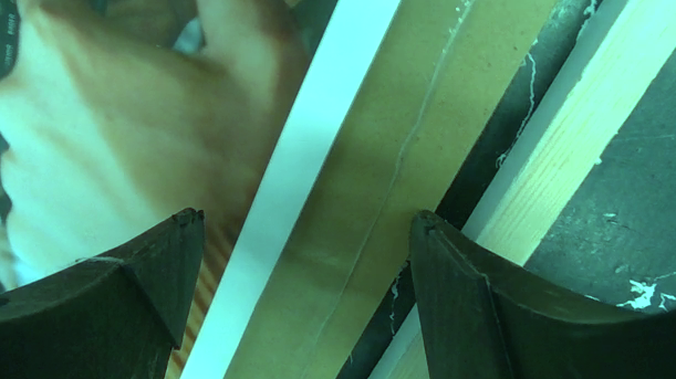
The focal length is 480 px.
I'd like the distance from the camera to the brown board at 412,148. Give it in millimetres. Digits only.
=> 144
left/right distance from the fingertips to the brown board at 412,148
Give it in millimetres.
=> right 33
